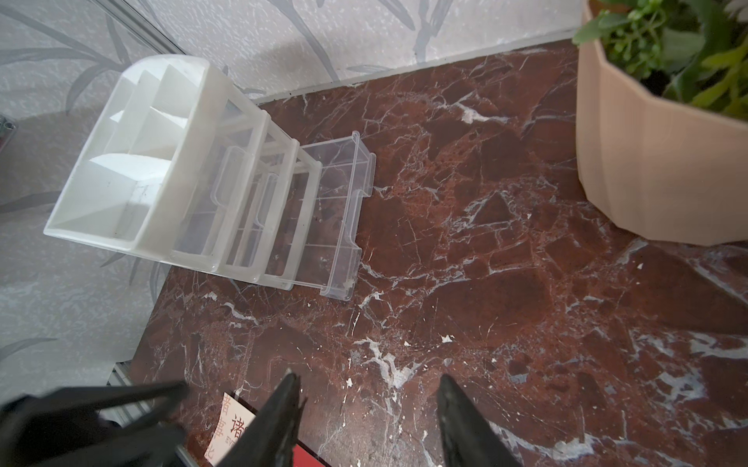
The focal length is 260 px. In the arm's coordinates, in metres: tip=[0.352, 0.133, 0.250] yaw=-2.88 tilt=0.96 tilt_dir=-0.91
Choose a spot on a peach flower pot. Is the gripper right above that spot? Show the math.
Peach flower pot: at (660, 153)
Where the gripper would land: (473, 364)
Error right in the image ≈ 0.137 m
Error up in the image ≈ 0.108 m
Image right, in the arm's axes = (cos(yaw), sin(yaw)) = (cos(-2.88), sin(-2.88)) = (-0.966, -0.259)
Image up, in the arm's axes = (-sin(yaw), cos(yaw)) = (0.259, -0.966)
Move = error right * image right + error up * image up = 0.137 * (-0.966, -0.259) + 0.108 * (0.259, -0.966) = (-0.104, -0.140) m
Goal = tip + move = (0.352, 0.133) + (-0.104, -0.140) = (0.248, -0.007) m
Distance to move = sqrt((-0.104)^2 + (-0.140)^2) = 0.174 m
Lined up (within 0.02 m)? 0.174 >= 0.02, so no
